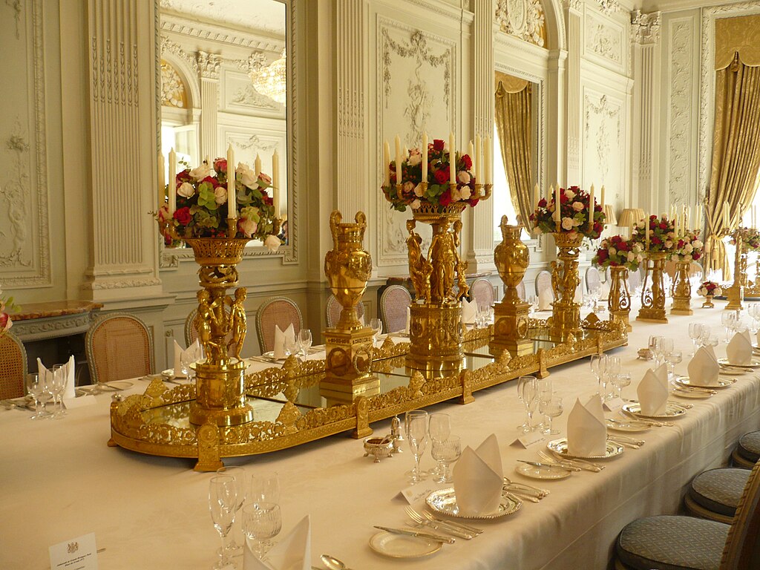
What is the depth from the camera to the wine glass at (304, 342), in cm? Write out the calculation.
Edges: (304, 328), (304, 360)
Actual size parallel to the image plane ≈ 14.0 cm
Apparent size = 360 - 328 = 32 px
Focal length ≈ 730 px
Depth = focal length · actual size / apparent size = 730 · 14.0 / 32 = 319.4 cm
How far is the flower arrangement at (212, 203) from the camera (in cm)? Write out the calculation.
Edges: (156, 218), (281, 219)
Actual size parallel to the image plane ≈ 35.3 cm
Apparent size = √((281 - 156)² + (219 - 218)²) = 125 px
Depth = focal length · actual size / apparent size = 730 · 35.3 / 125 = 206.2 cm
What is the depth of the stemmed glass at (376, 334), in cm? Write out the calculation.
Edges: (371, 320), (376, 345)
Actual size parallel to the image plane ≈ 12.0 cm
Apparent size = √((376 - 371)² + (345 - 320)²) = 25 px
Depth = focal length · actual size / apparent size = 730 · 12.0 / 25 = 350.4 cm
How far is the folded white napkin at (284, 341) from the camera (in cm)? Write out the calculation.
Edges: (277, 325), (276, 359)
Actual size parallel to the image plane ≈ 16.0 cm
Apparent size = √((277 - 276)² + (359 - 325)²) = 34 px
Depth = focal length · actual size / apparent size = 730 · 16.0 / 34 = 343.5 cm
